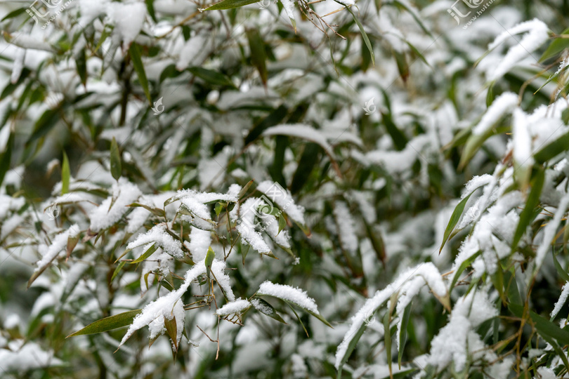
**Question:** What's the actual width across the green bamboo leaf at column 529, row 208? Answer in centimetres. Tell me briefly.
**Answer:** Approximately 1.4 centimetres.

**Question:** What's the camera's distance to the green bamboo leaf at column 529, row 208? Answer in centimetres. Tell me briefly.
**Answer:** 61.0 centimetres.

